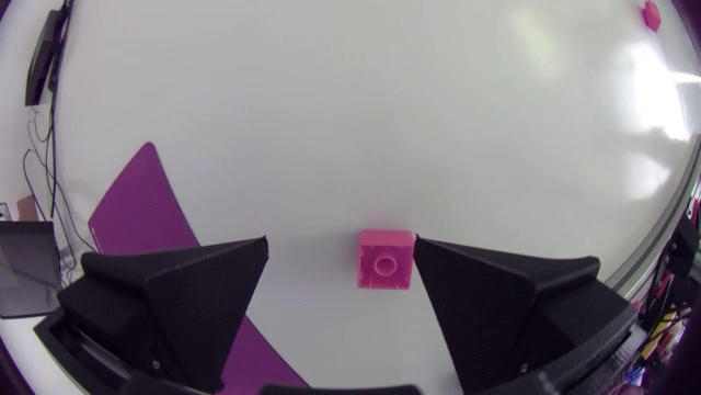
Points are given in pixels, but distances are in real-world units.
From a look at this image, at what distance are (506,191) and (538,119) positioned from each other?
55 millimetres

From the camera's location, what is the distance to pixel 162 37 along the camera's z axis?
15.1 centimetres

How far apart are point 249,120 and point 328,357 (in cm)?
21.1

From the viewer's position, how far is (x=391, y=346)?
17.3 centimetres

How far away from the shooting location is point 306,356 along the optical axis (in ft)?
0.62

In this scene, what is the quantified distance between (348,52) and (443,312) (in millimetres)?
145

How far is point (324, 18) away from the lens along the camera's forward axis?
133 mm

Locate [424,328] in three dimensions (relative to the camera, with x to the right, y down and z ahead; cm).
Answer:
(6.8, 12.0, 16.5)

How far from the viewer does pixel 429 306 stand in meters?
0.16

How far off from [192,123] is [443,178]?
0.592 ft

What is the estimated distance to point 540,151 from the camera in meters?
0.13

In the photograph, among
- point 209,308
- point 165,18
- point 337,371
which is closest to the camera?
point 209,308

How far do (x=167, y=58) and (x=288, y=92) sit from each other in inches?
4.88

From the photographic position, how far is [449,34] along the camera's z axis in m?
0.12

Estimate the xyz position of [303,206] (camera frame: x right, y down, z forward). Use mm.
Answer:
(-24, 18, 159)

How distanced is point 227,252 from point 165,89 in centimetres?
16.6

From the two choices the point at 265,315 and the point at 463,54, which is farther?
the point at 265,315

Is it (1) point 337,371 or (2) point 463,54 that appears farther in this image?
(1) point 337,371

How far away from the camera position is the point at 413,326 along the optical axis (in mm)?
166

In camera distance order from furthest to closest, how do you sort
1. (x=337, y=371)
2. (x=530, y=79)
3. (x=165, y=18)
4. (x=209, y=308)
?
(x=337, y=371) → (x=165, y=18) → (x=530, y=79) → (x=209, y=308)

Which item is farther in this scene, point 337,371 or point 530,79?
point 337,371

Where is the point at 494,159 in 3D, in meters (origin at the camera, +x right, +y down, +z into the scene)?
(0.098, -0.012, 0.135)

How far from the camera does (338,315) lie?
0.569 feet
